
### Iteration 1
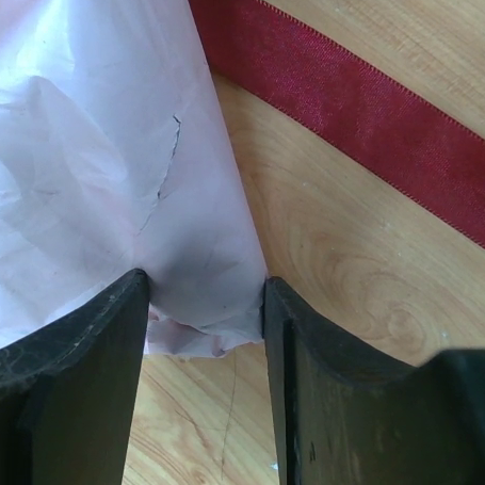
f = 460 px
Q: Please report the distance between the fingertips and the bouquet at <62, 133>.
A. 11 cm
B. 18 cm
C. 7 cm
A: C

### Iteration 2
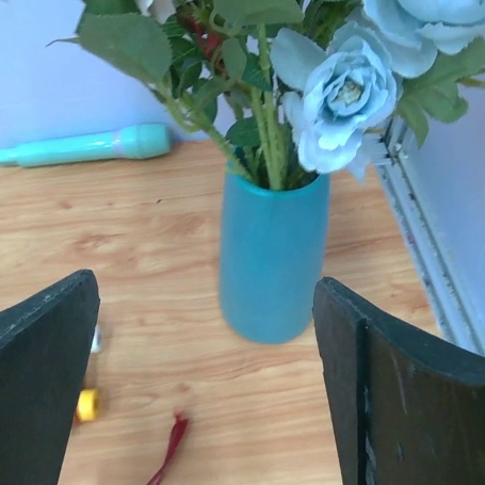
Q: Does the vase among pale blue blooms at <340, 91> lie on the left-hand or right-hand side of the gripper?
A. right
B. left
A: A
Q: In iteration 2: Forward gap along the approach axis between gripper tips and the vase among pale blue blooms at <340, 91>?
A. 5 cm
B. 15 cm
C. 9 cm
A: C
